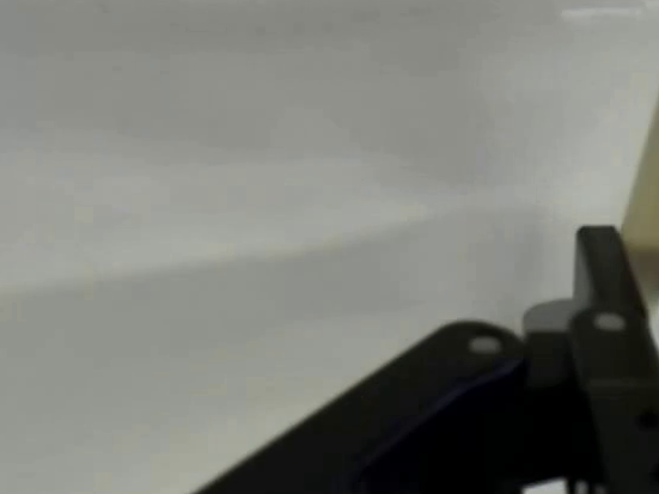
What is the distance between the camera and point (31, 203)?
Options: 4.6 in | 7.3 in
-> 7.3 in
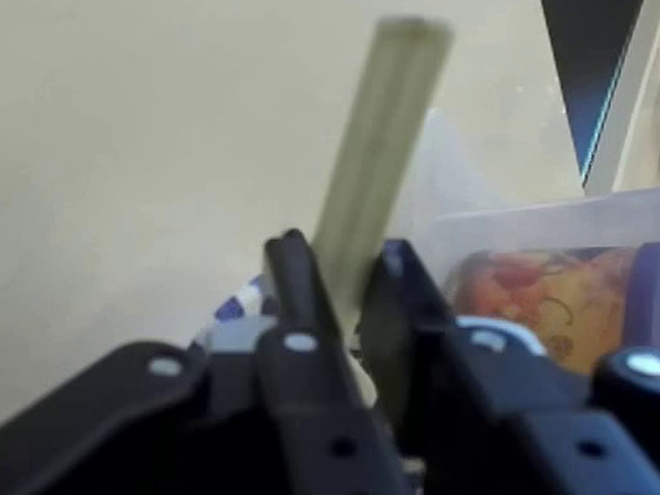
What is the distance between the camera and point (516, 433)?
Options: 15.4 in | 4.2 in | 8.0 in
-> 4.2 in
